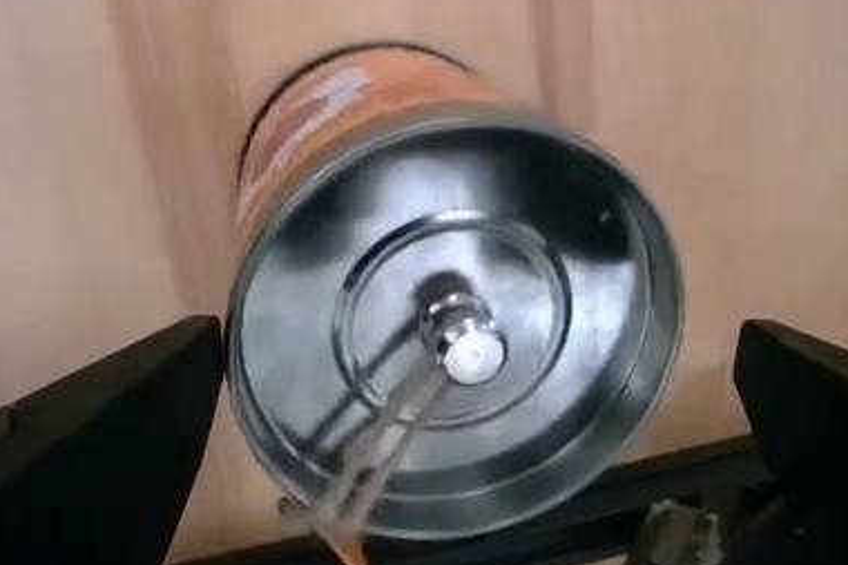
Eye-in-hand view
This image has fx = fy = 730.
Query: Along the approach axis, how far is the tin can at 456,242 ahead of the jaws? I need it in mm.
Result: about 14 millimeters
